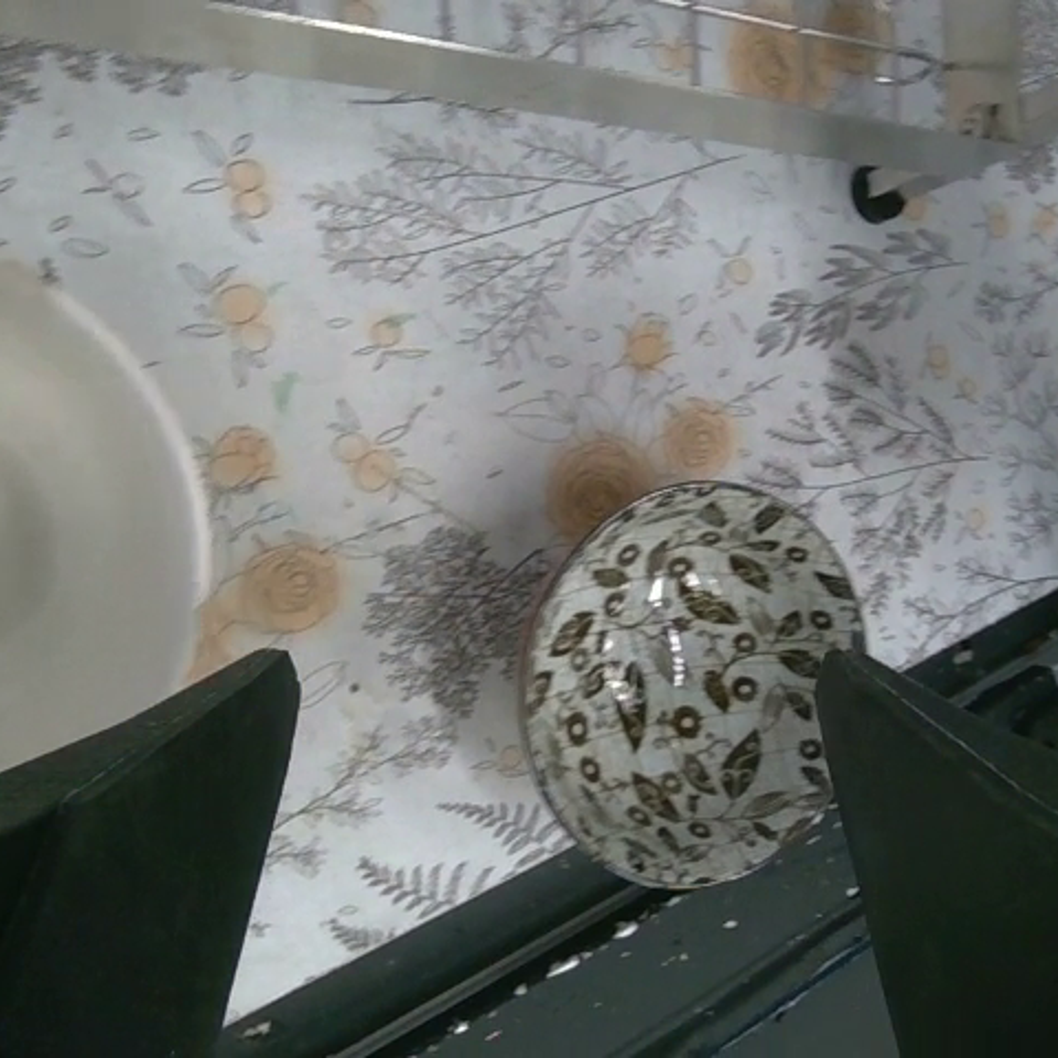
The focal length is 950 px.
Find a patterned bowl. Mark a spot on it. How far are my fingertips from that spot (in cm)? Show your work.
Where the fingertips would meet: pixel (561, 659), depth ≈ 14.9 cm
Patterned bowl: pixel (697, 607), depth ≈ 32.0 cm
Ahead = object depth − fingertip depth = 32.0 − 14.9 = 17.1 cm
Right of the fingertips ≈ 4.3 cm
Down from the fingertips ≈ 0.4 cm
Distance = √(ahead² + right² + down²) = √(17.1² + 4.3² + 0.4²) = 17.6 cm
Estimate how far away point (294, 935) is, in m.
0.281
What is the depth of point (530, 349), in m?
0.307
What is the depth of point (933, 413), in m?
0.381
